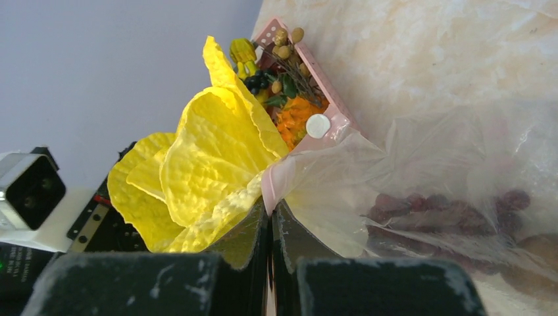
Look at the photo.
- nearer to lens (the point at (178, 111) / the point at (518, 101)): the point at (518, 101)
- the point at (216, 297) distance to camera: 3.5cm
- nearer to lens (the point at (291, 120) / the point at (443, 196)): the point at (443, 196)
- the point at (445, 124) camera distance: 35.3cm
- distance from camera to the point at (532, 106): 30.1cm
